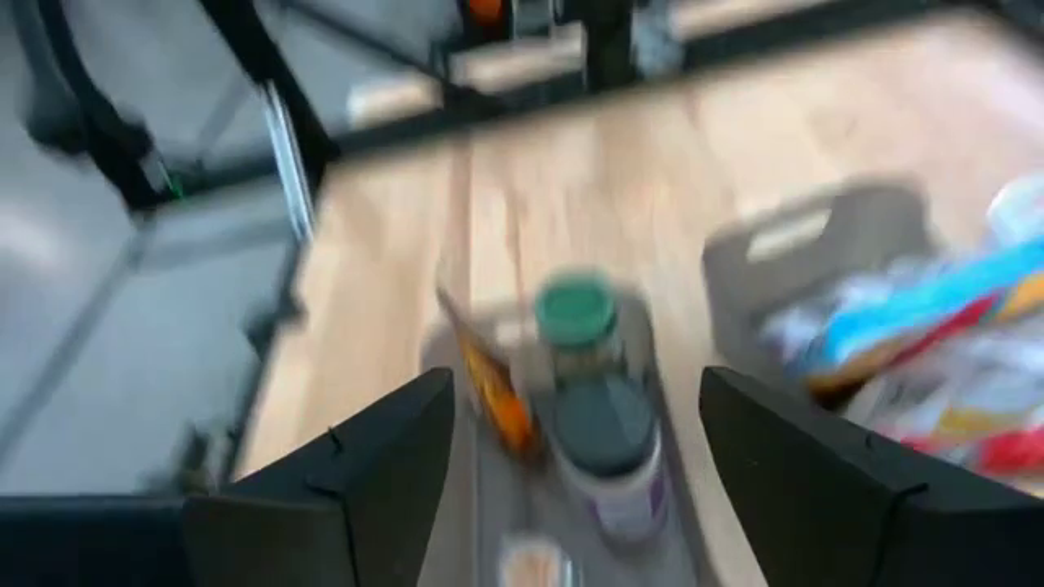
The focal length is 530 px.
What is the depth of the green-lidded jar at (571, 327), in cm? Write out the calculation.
Physical size ≈ 4.1 cm
Edges: (540, 335), (616, 318)
Apparent size = √((616 − 540)² + (335 − 318)²) = 78 px
Depth = focal length × physical size / apparent size = 530 × 4.1 / 78 = 27.9 cm
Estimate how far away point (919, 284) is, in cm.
22.2
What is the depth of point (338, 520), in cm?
5.7
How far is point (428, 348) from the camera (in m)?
0.426
